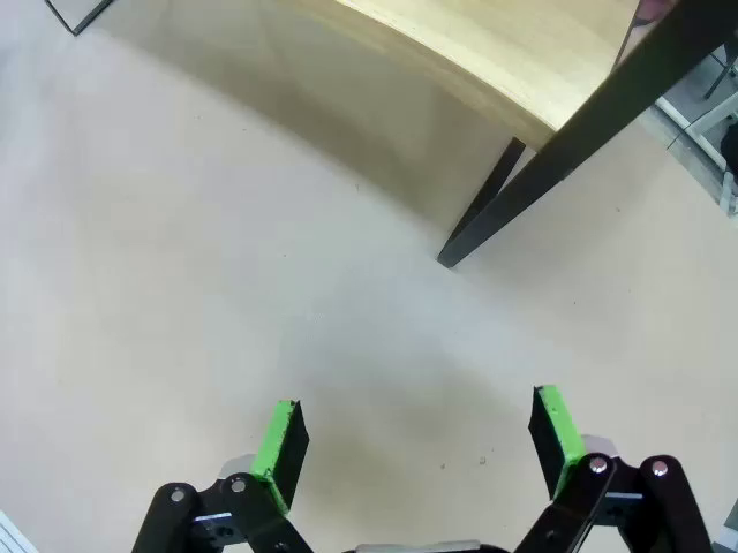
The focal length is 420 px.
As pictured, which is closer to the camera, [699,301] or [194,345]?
[194,345]

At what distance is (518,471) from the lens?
0.244 meters

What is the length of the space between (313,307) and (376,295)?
40 millimetres

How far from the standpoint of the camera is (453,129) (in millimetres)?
276

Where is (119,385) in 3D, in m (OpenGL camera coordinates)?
(-0.170, -0.069, -0.239)

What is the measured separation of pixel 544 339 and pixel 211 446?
0.753 ft

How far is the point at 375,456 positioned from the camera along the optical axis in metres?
0.242

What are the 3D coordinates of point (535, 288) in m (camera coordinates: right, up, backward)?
(0.111, -0.003, -0.262)

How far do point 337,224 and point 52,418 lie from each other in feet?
0.850

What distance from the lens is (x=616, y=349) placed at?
0.849ft

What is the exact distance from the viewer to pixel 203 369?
0.244m

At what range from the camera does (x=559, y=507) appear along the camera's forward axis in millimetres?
75

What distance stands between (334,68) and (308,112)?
4.4 centimetres

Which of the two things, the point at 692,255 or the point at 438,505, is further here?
the point at 692,255

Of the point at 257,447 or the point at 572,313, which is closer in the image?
the point at 257,447

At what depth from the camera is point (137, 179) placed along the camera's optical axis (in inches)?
10.22

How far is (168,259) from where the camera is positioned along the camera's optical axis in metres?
0.253

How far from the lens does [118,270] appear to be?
0.250 meters

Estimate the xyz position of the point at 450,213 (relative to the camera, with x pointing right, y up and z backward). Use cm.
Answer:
(5.3, 4.7, -26.6)

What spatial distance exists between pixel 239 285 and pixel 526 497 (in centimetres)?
23.9

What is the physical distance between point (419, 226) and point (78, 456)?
0.971ft
